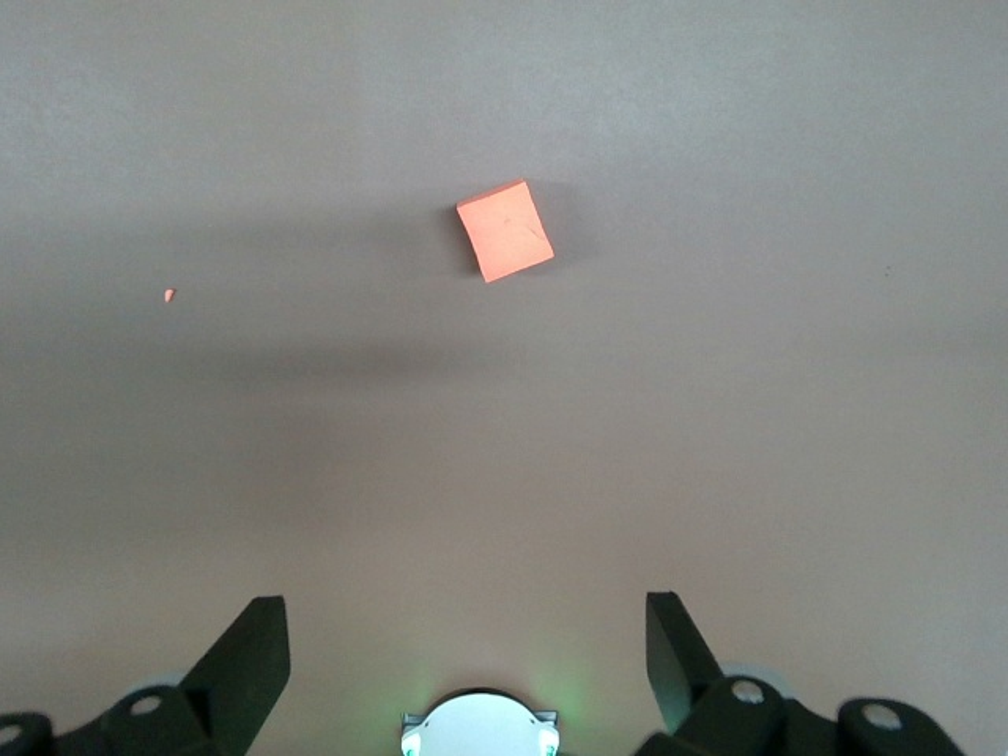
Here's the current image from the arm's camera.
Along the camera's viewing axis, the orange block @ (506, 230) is 0.481 metres out.
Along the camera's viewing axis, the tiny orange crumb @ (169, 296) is 0.546 metres out.
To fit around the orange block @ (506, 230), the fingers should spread 0.058 metres.
